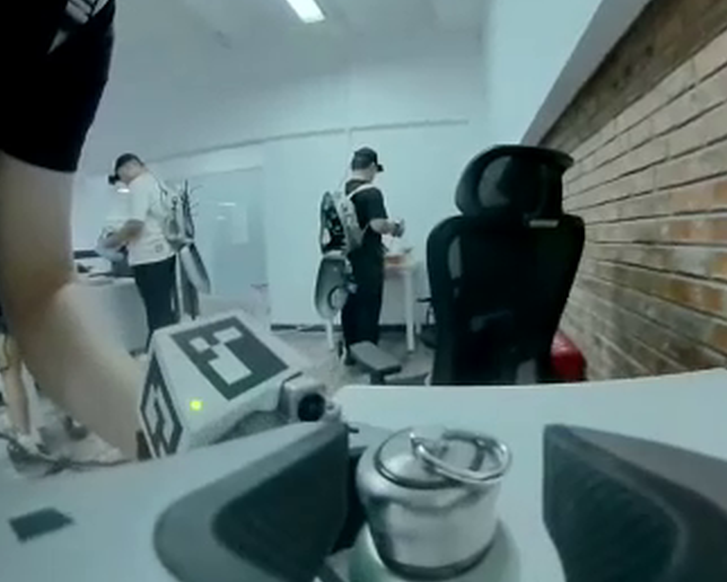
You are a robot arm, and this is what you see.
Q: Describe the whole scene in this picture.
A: A gripper is positioned around a metal object at a white table in a bright room with pale walls. Two people wearing caps and backpack-like gear stand working at tables in the background, and someone's bare arm is close to the camera on the left. There is also a boxy device with black and white markers, and some furniture further back.
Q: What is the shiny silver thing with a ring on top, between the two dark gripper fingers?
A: It looks like the metal lid of a bottle or flask, with a carrying ring on top.
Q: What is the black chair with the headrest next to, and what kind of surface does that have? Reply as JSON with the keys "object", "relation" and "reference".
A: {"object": "black chair with headrest", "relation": "next to", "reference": "brick wall"}
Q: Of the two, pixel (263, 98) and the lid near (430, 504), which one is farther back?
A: pixel (263, 98)
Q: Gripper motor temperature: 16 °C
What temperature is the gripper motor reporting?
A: 16 °C
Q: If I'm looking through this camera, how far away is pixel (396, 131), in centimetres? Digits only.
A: 300.6
